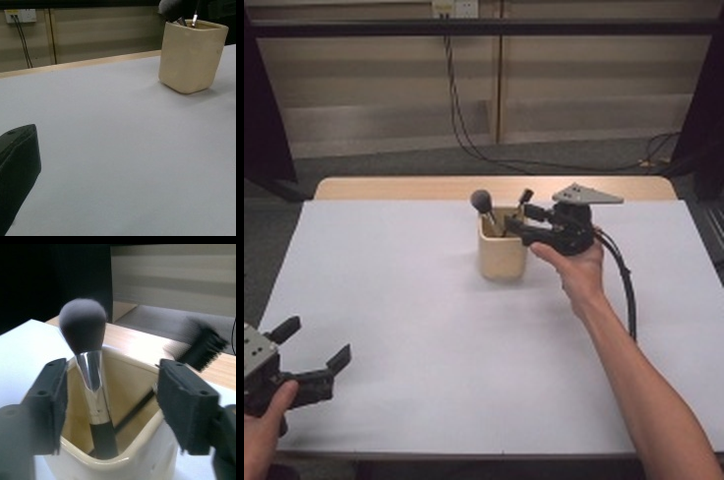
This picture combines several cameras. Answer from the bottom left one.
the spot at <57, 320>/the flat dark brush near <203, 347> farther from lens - the spot at <57, 320>
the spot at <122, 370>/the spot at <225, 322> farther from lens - the spot at <225, 322>
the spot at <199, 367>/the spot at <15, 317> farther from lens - the spot at <15, 317>
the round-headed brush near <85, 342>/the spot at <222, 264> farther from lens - the spot at <222, 264>
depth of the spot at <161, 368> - 9.7 cm
